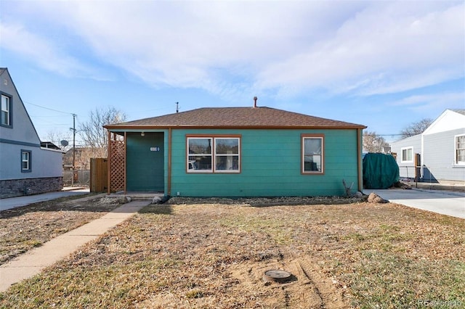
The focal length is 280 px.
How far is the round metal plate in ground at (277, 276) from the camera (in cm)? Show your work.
Opposite edges: (263, 274), (292, 277)
Actual size ≈ 33.0 cm
Size in the image = √((292 - 263)² + (277 - 274)²) = 29 px
Depth = focal length · actual size / size in the image = 280 · 33.0 / 29 = 318.6 cm
